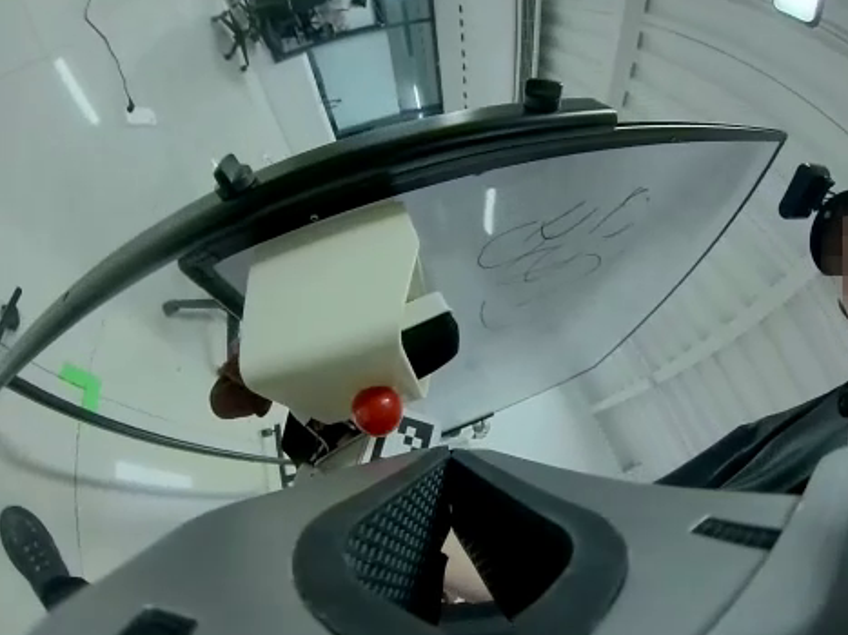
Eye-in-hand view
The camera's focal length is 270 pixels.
In the real world, how wide is the red knob at <376, 410>?
Answer: 2.9 centimetres
How far is it from the box at <322, 312> over to the red knob at <376, 410>?
Answer: 6.4 centimetres
